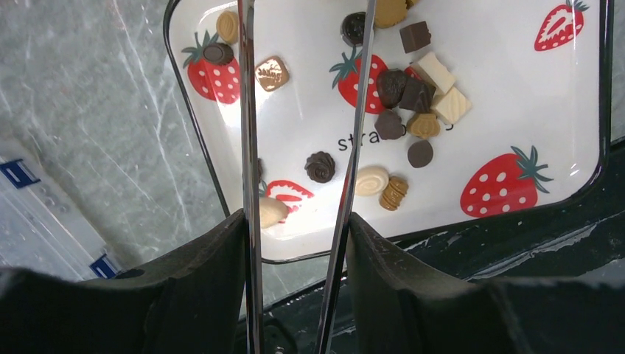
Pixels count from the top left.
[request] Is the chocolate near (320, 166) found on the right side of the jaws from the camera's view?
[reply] yes
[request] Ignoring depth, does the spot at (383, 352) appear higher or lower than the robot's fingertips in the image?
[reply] lower
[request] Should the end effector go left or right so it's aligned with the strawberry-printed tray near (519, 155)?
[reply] right
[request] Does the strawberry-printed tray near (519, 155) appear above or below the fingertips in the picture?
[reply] above
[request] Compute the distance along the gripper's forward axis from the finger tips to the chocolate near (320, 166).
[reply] 11.3 centimeters
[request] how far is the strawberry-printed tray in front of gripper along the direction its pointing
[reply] 12.6 centimeters
